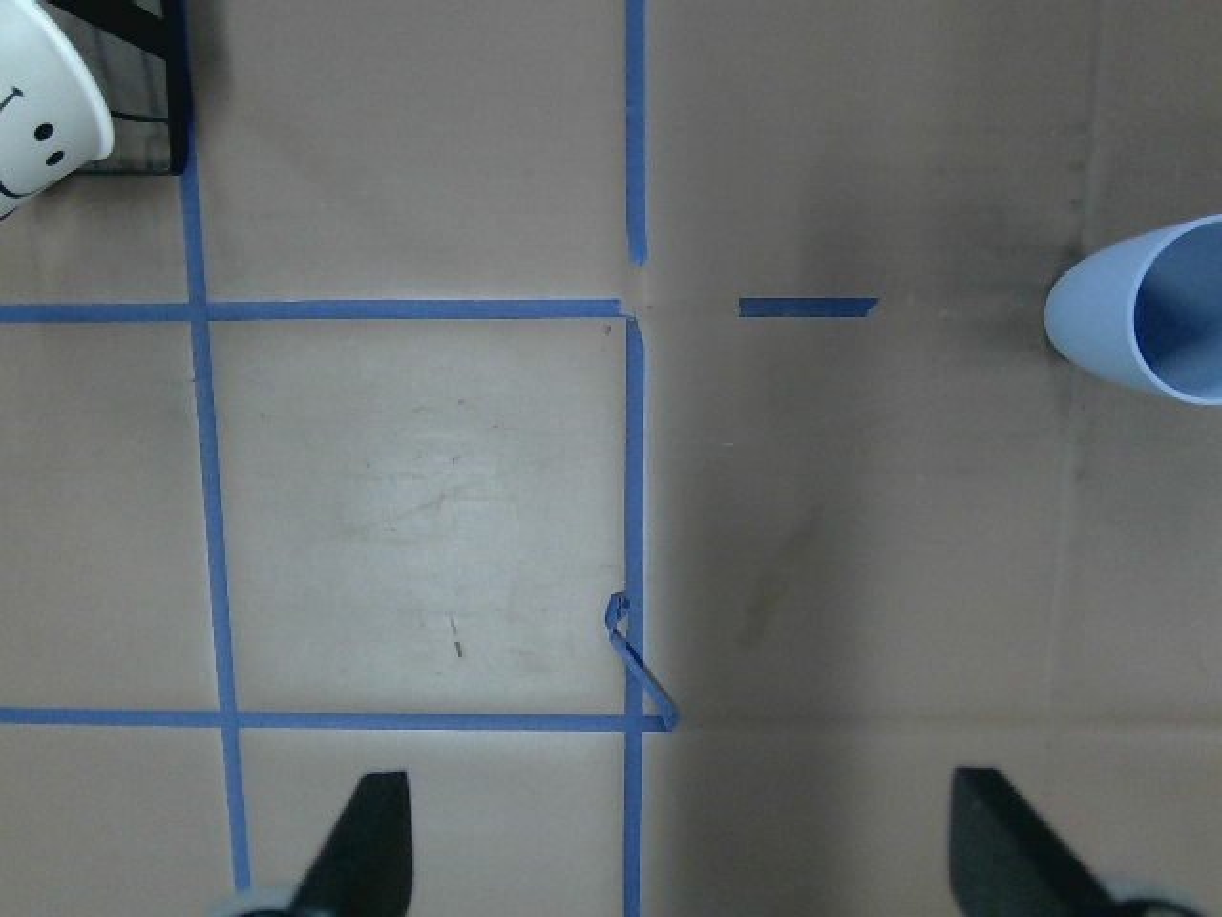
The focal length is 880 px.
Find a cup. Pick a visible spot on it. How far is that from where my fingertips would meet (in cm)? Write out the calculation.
Where the fingertips would meet: pixel (684, 779), depth ≈ 16.0 cm
Cup: pixel (1165, 344), depth ≈ 44.5 cm
Forward = object depth - fingertip depth = 44.5 - 16.0 = 28.5 cm
Right of the fingertips ≈ 26.4 cm
Down from the fingertips ≈ -11.5 cm
Distance = √(forward² + right² + down²) = √(28.5² + 26.4² + (-11.5)²) = 40.5 cm
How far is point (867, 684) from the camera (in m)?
0.507
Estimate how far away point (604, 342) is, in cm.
47.9
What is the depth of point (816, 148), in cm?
45.9
